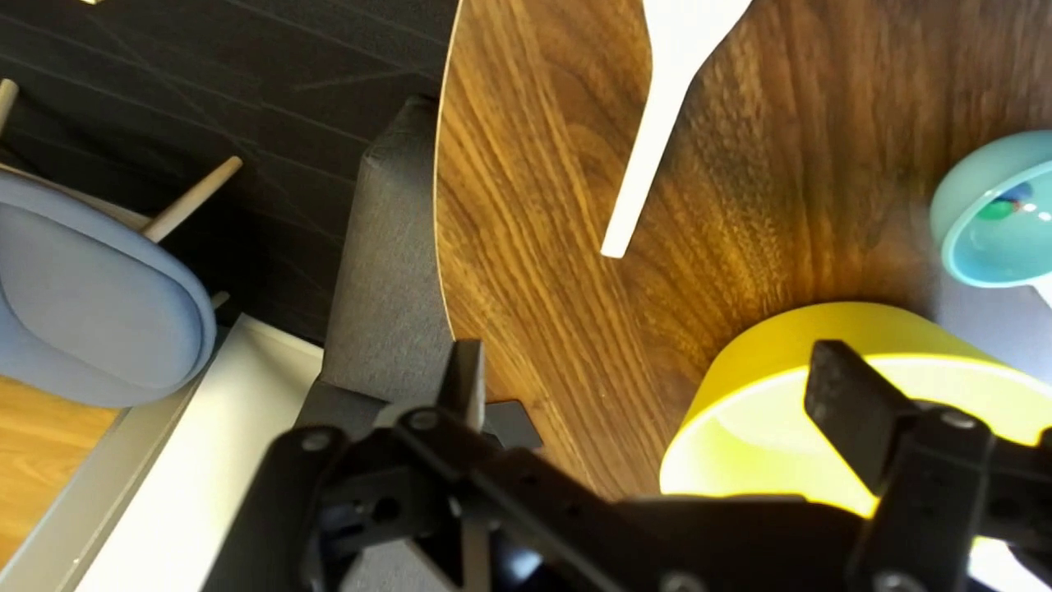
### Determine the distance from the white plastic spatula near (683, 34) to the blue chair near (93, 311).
They're about 1.602 m apart.

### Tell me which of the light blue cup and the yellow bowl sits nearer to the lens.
The light blue cup.

